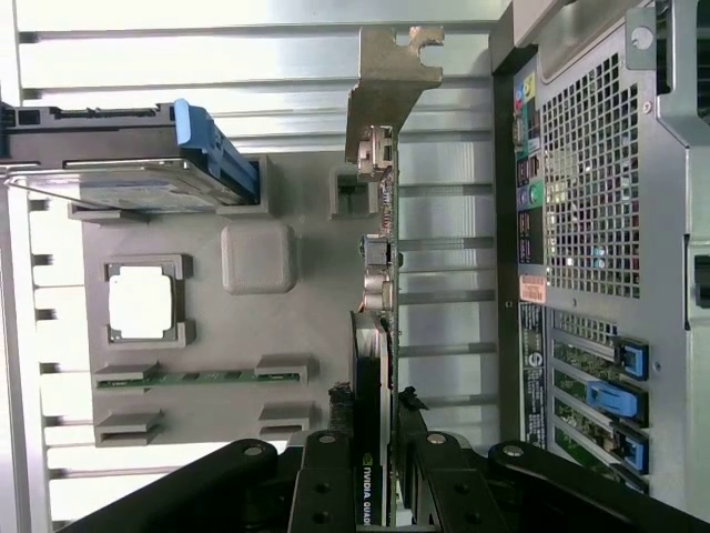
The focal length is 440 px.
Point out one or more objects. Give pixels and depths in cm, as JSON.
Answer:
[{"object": "gpu", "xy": [377, 322], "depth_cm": 14.5}, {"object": "case", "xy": [577, 222], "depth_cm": 23.5}]

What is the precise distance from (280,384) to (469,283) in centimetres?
16.0

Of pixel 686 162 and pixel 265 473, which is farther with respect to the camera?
pixel 686 162

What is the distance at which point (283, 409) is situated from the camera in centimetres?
31.5

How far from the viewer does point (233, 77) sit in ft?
1.047

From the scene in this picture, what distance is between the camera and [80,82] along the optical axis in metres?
0.317

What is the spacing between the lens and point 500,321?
12.40 inches

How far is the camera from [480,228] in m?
0.328

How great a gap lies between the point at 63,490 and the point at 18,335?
121 mm

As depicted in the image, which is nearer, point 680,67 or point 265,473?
point 265,473

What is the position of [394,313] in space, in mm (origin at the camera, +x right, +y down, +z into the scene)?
(13, 14, 142)

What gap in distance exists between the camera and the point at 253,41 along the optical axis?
0.319m

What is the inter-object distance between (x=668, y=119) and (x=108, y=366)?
35.6 centimetres

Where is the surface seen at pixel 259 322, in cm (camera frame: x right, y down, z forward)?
(-6.9, 3.7, 31.9)

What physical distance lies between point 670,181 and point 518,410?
0.204 m

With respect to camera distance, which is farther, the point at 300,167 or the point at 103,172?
the point at 300,167

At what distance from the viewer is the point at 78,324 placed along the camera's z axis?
32.1 centimetres

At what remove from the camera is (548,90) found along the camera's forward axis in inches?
10.26
